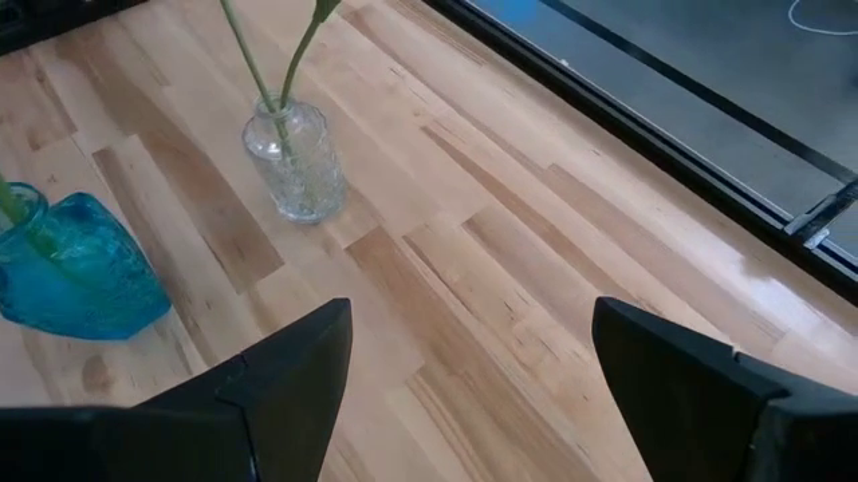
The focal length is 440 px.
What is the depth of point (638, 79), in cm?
182.3
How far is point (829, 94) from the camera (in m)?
1.761
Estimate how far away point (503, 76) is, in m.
0.475
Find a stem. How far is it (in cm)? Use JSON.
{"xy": [314, 22], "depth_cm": 24.4}
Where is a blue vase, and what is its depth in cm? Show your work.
Position in the image: (82, 292)
Endpoints: (73, 337), (95, 198)
Apparent span = √((95 − 73)² + (337 − 198)²) = 141 px
Actual span ≈ 9.1 cm
Depth = focal length × actual span ÷ apparent span = 440 × 9.1 ÷ 141 = 28.4 cm
